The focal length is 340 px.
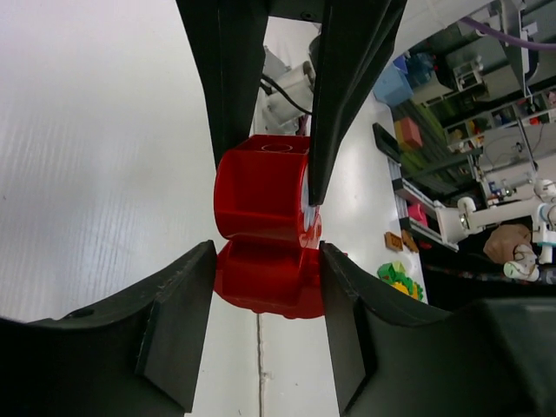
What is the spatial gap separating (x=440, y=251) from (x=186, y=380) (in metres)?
1.05

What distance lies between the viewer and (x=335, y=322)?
0.11 meters

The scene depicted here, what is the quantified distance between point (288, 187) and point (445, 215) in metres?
1.03

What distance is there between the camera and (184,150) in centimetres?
37.6

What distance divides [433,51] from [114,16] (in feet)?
19.69

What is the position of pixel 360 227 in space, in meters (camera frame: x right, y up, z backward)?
(0.156, -0.036, -0.668)

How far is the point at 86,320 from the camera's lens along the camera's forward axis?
69 mm

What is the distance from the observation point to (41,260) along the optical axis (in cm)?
24.3

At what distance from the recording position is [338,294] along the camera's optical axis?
102 millimetres

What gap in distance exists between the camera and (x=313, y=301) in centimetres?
14.7

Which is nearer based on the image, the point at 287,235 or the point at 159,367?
the point at 159,367

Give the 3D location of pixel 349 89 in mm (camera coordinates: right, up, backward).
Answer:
(22, 39, -110)

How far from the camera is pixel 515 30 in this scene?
27.31 inches

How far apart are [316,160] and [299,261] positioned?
4.1 centimetres

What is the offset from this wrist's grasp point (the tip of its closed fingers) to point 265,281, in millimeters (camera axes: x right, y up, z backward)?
(0, -11, 12)

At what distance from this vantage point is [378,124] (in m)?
0.89

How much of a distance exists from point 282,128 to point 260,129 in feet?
0.13

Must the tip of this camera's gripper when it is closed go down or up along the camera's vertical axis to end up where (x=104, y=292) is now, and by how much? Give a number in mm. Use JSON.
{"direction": "down", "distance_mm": 49}

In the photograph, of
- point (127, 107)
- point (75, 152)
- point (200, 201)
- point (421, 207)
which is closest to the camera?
point (75, 152)

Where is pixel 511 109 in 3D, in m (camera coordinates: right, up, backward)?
(3.227, 1.397, -4.727)

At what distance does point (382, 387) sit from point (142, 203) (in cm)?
29.7

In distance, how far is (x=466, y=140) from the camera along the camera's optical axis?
4.97 metres

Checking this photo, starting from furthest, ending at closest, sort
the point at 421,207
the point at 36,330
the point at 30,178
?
the point at 421,207, the point at 30,178, the point at 36,330

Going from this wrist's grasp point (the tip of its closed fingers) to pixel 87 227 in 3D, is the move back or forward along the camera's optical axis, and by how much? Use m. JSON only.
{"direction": "forward", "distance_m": 0.125}

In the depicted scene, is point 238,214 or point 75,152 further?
point 75,152

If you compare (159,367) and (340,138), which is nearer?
(159,367)

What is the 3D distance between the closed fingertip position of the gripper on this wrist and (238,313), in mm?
246
